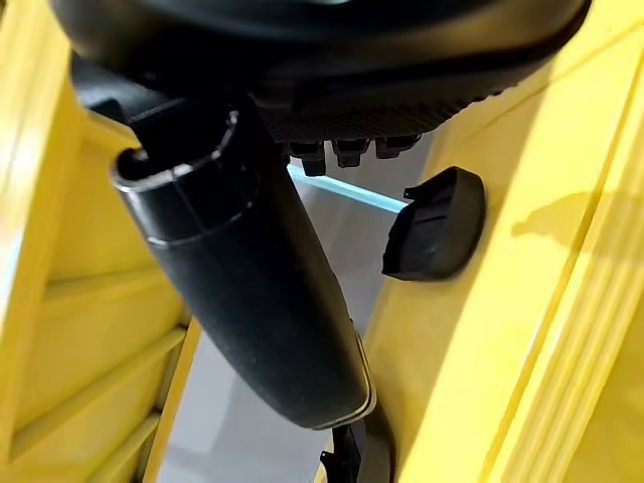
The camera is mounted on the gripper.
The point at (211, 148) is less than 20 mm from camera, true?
No.
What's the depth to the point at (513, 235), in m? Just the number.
0.290
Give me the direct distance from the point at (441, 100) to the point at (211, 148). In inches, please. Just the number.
1.9
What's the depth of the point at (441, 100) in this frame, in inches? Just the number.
2.5
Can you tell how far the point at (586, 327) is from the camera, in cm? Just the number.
19.6
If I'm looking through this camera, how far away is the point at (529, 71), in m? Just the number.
0.059
